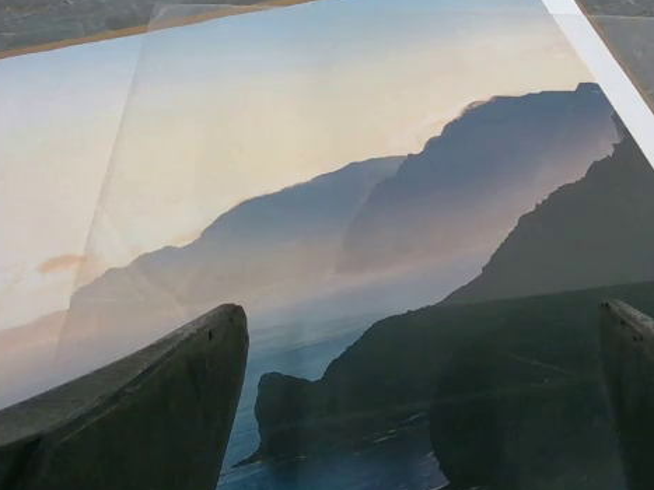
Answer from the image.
What's the depth to the spot at pixel 549,318? Answer in centimeters.

Looking through the camera, the spot at pixel 549,318 is about 20.7 cm away.

Let me check the distance from the spot at pixel 517,360 to the spot at pixel 300,97. Answer in centimeters.

distance from the spot at pixel 517,360 to the spot at pixel 300,97 is roughly 14.5 cm

What's the camera's distance to the spot at pixel 161,237? Answer in centimeters.

The distance from the camera to the spot at pixel 161,237 is 23.8 cm.

need distance the spot at pixel 555,0 to the spot at pixel 111,140
Answer in centimeters.

The real-world distance between the spot at pixel 555,0 and the spot at pixel 111,140 is approximately 21.9 cm.

Who's closer to the camera, the spot at pixel 517,360 or the spot at pixel 300,97?

In the depth comparison of the spot at pixel 517,360 and the spot at pixel 300,97, the closer one is the spot at pixel 517,360.

